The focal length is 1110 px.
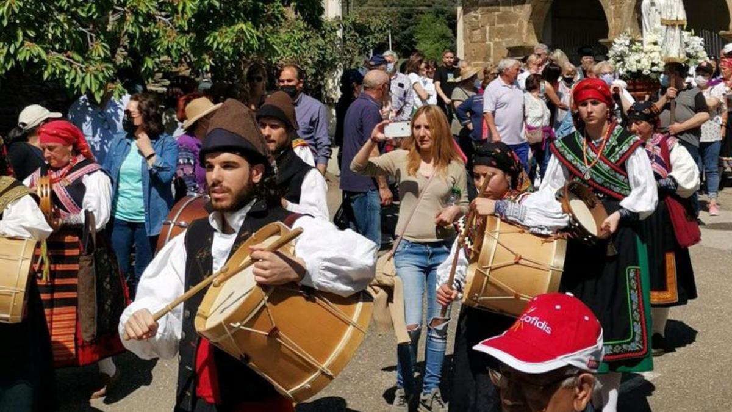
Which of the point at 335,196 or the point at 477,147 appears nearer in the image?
the point at 477,147

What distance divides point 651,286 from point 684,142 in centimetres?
491

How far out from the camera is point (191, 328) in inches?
148

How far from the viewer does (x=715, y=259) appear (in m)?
9.98

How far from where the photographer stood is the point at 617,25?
64.7ft

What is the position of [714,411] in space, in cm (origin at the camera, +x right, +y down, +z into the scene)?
(196, 115, 621)

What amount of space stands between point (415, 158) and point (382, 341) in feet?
5.80

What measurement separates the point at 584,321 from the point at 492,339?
0.23 meters

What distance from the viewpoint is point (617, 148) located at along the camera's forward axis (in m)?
5.50

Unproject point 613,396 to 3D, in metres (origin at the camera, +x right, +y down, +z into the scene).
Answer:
(1.26, 0.97, 5.63)

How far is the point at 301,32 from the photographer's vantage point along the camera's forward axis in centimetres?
1155

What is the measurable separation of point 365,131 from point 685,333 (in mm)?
2992

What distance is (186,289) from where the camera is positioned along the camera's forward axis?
380cm

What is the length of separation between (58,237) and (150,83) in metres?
4.88

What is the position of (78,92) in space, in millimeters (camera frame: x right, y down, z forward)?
(-2350, -929, 9055)

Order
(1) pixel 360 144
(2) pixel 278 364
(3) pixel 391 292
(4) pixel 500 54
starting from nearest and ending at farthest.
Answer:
(2) pixel 278 364, (3) pixel 391 292, (1) pixel 360 144, (4) pixel 500 54

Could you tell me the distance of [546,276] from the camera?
15.4ft

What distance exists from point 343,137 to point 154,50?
181cm

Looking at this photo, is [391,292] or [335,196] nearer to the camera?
[391,292]

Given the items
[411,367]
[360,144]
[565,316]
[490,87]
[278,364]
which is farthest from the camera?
[490,87]

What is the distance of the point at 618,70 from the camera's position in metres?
10.6

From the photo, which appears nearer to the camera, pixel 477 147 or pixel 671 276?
pixel 477 147

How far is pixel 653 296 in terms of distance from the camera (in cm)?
709
